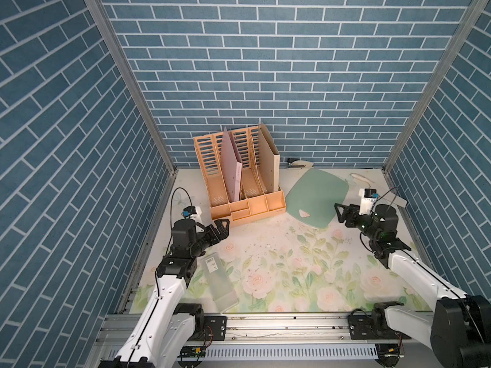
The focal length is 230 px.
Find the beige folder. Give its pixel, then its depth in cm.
(269, 168), 97.4 cm
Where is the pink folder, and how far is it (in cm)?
(232, 177), 92.2 cm
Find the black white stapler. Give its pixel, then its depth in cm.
(303, 164), 123.7 cm
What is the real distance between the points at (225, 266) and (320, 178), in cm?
65.2
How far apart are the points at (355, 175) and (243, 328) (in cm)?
88.3
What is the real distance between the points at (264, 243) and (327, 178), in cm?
50.0
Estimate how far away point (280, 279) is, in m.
0.861
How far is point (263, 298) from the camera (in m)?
0.814
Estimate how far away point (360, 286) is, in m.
0.847
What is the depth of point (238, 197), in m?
0.967
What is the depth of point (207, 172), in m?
1.132
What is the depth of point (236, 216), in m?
0.976
